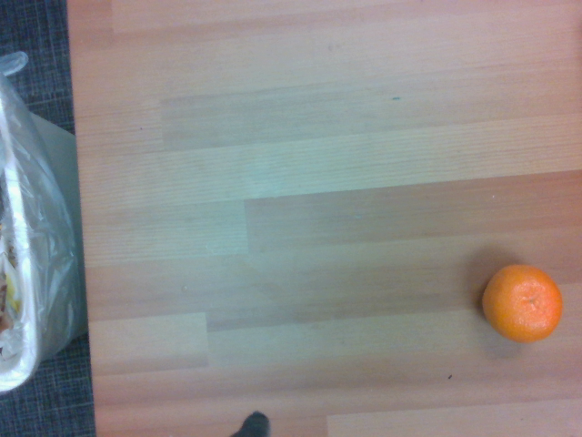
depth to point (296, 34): 44 cm
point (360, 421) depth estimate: 43 cm
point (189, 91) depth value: 44 cm
